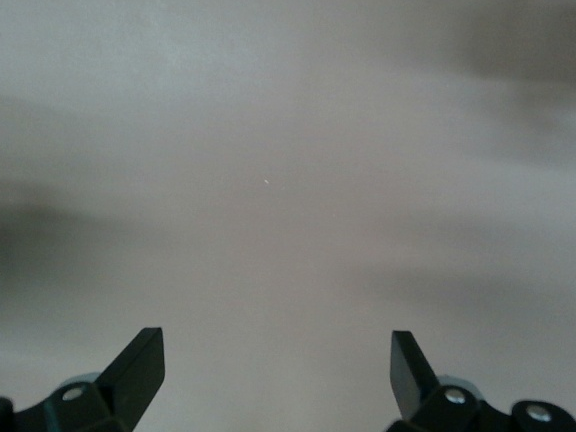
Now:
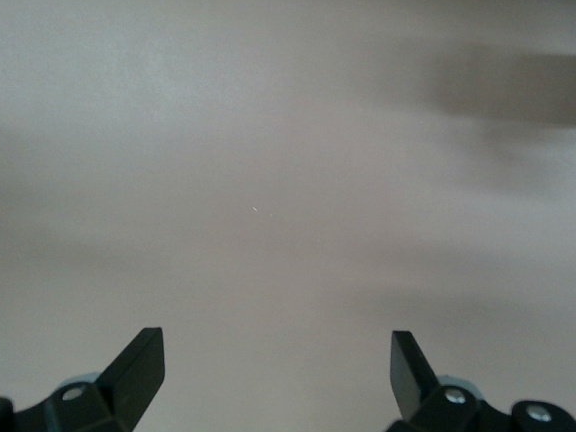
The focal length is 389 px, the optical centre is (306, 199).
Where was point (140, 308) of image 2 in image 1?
[151, 283]
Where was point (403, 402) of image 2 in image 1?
on the gripper
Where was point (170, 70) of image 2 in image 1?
[173, 31]
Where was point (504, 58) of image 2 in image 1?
[544, 10]
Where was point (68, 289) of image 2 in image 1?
[78, 263]
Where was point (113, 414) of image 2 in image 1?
on the gripper
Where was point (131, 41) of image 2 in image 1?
[131, 0]
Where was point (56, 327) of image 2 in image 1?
[68, 301]
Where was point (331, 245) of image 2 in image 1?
[347, 219]
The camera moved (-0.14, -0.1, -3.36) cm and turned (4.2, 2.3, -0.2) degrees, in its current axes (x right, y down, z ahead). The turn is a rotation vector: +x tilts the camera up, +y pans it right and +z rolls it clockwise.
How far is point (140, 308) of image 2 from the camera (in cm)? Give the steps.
Same point in image 1: (151, 283)
Lens distortion: small
Corrected for the turn = (151, 283) rotated by (-4.2, -2.3, 0.2) degrees = (129, 315)
Disparity in x = 129 − 140 = -11 px
Pixels from centre = 129 − 306 = -177 px
Depth = (focal length × move right − pixels from centre × move ahead) ÷ disparity = (389 × (-0.14) − (-177) × (-3.36)) ÷ (-11) = (-54.46 − 594.72) ÷ (-11) = -649.18 ÷ (-11) = 59.0 cm
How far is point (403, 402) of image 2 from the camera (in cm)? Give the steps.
Same point in image 1: it moves with the camera, so can't triangulate
Estimated depth ≈ 12.6 cm
